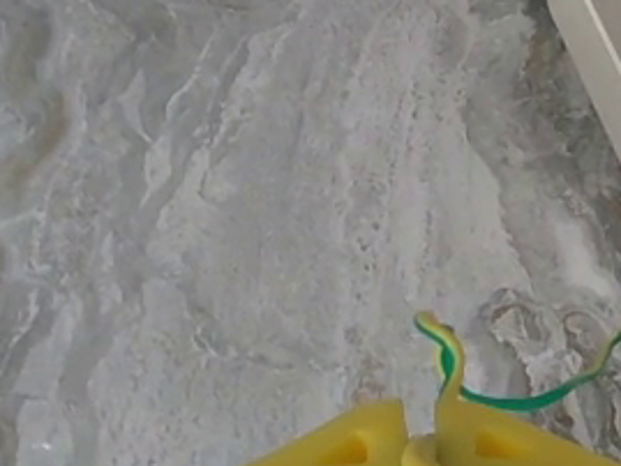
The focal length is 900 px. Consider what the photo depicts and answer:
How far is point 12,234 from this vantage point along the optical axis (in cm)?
39.6

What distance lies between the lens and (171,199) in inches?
15.31

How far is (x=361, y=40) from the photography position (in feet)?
1.31

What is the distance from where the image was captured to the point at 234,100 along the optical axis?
15.76 inches

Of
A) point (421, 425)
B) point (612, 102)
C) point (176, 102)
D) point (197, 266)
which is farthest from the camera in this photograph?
point (176, 102)

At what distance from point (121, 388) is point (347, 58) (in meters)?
0.17

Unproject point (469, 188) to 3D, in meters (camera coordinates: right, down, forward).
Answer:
(0.066, -0.019, 0.368)

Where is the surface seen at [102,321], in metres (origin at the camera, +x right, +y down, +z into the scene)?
(-0.081, 0.034, 0.375)

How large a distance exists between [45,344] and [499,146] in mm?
199

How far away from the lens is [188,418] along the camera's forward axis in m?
0.36

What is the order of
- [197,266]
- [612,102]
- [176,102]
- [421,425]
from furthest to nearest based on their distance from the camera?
1. [176,102]
2. [197,266]
3. [612,102]
4. [421,425]

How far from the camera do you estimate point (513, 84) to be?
1.250ft

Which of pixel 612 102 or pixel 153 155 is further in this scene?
pixel 153 155

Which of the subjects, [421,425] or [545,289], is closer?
[421,425]

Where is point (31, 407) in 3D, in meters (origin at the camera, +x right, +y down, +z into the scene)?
(-0.105, 0.065, 0.368)

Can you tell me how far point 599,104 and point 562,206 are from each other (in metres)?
0.04

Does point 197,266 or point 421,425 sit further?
point 197,266

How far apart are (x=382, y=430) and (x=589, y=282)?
0.915 feet

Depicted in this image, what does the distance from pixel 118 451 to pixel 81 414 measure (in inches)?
0.83

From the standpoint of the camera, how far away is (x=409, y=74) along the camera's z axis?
390 millimetres

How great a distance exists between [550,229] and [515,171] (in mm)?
28

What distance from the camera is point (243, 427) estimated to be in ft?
1.16

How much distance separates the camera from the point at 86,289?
381 millimetres
